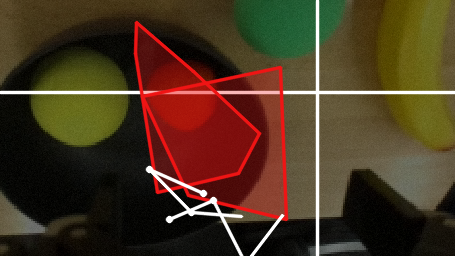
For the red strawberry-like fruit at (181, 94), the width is 1.8 inches.
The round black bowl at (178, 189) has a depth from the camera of 12.5 inches.
